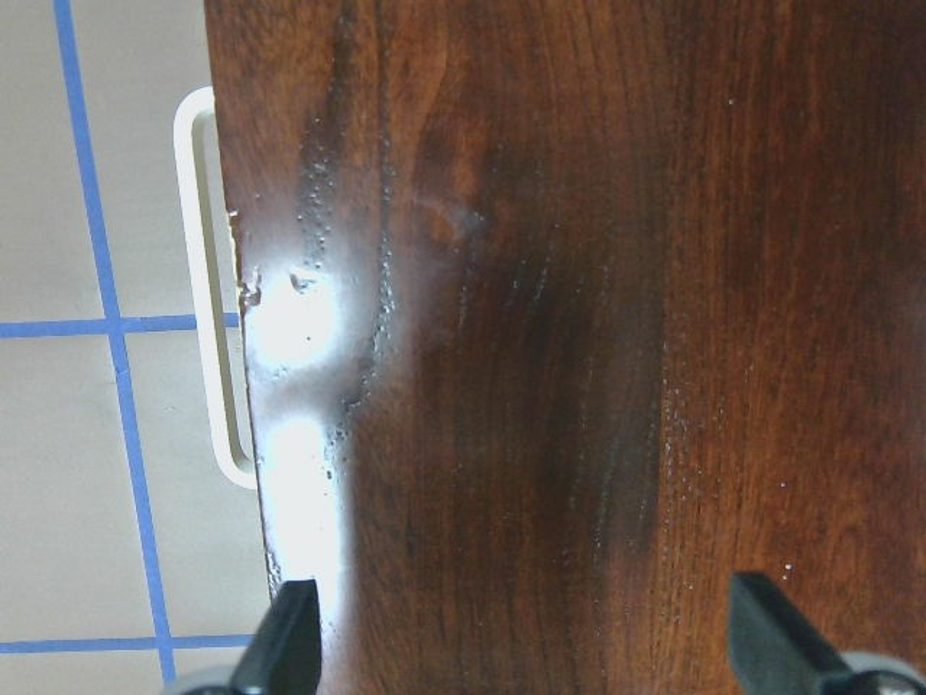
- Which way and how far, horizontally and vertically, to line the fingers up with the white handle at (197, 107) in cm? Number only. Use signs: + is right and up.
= [-11.9, 14.0]
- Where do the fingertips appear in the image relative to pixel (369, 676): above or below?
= above
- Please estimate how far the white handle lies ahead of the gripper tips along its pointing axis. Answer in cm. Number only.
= 11.8
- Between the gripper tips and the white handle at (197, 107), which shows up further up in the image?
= the white handle at (197, 107)
